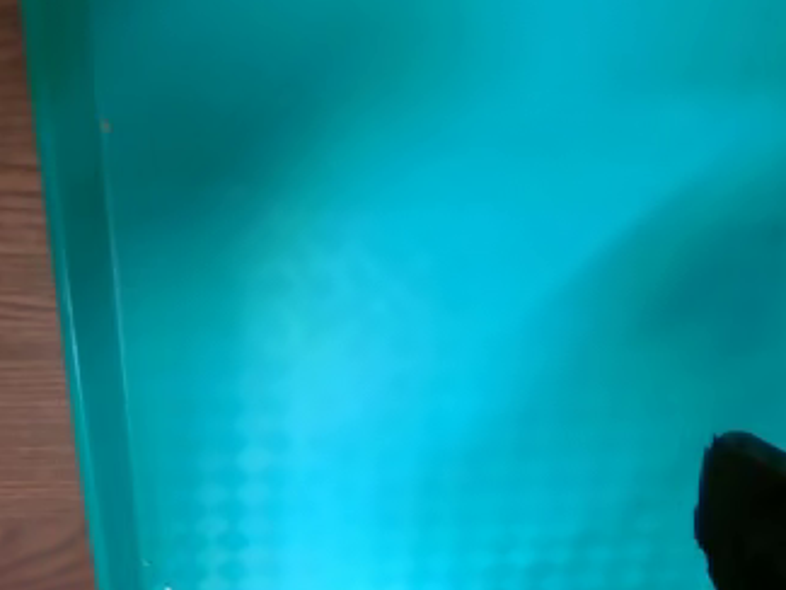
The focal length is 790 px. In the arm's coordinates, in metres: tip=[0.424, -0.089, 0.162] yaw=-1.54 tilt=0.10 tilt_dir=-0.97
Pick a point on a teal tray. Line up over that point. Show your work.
Teal tray: at (528, 27)
Spot straight below the gripper: (284, 84)
Gap right in the image ≈ 0.076 m
Gap up in the image ≈ 0.018 m
Image right, in the arm's axes = (cos(yaw), sin(yaw)) = (cos(-1.54), sin(-1.54)) = (0.031, -1.000)
Image up, in the arm's axes = (-sin(yaw), cos(yaw)) = (1.000, 0.031)
Move = gap right × image right + gap up × image up = 0.076 × (0.031, -1.000) + 0.018 × (1.000, 0.031) = (0.020, -0.075) m
Target = tip + move = (0.424, -0.089) + (0.020, -0.075) = (0.444, -0.164) m
Length of the move = √(0.020² + (-0.075)²) = 0.078 m
Lined up before the move (within 0.02 m)? 0.078 ≥ 0.02, so no
